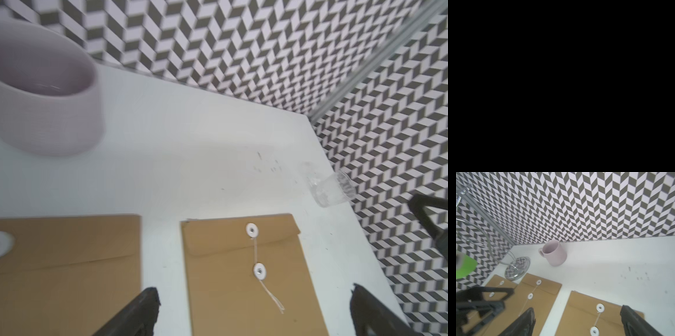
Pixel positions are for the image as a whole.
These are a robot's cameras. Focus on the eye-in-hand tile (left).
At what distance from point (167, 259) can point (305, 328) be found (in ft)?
0.83

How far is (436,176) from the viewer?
0.45 meters

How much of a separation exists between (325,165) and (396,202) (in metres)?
0.22

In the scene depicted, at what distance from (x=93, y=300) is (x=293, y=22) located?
0.54 meters

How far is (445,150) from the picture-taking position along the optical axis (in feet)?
1.44

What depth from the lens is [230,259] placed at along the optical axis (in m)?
0.30

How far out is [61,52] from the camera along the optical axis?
0.26m

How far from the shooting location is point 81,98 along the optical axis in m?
0.23

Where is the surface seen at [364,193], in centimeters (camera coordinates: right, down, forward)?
(45.9, 7.7, 59.5)

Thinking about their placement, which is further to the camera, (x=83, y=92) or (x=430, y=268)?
(x=430, y=268)

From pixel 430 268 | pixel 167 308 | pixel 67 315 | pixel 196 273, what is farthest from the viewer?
pixel 430 268

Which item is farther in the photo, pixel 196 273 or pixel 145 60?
pixel 145 60

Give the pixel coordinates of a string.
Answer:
[256, 249]

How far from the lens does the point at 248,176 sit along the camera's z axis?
1.344 feet

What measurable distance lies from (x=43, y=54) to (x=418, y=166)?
77.2 cm

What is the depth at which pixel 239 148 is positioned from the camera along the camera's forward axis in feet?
1.45

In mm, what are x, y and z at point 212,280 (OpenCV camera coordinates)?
(-16, 151, 272)

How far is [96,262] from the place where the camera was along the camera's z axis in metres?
0.23
